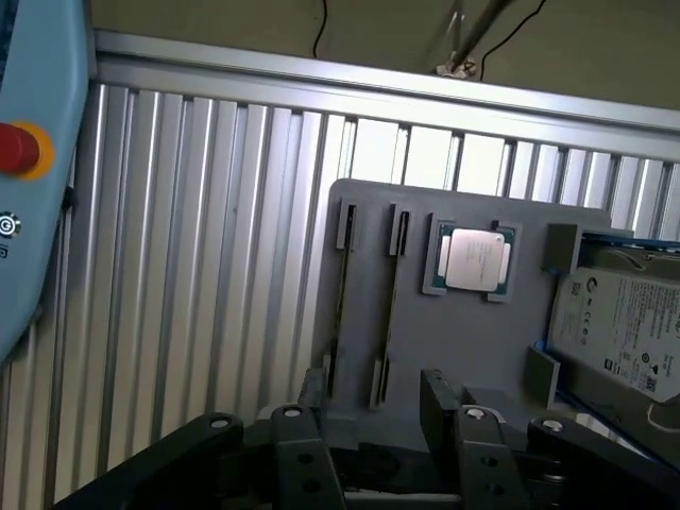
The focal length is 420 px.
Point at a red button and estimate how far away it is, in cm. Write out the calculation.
Pixel: (19, 149)
Opposite edges: (19, 128), (19, 172)
Apparent size = 172 - 128 = 44 px
Physical size ≈ 2.7 cm
Distance from the camera = focal length · physical size / apparent size = 420 · 2.7 / 44 = 25.8 cm
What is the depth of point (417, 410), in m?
0.316
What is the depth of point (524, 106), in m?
0.305
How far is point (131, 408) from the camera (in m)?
0.322
